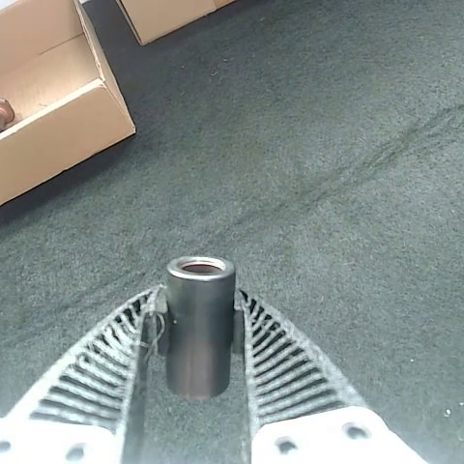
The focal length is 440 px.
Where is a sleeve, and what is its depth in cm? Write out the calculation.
Location: (197, 338)
Edges: (191, 397), (203, 257)
Size in the image = √((203 − 191)² + (397 − 257)²) = 141 px
Actual size ≈ 4.0 cm
Distance = focal length × actual size ÷ size in the image = 440 × 4.0 ÷ 141 = 12.5 cm
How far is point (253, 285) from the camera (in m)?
0.207
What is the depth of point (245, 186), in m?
0.239
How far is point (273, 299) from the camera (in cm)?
20.1
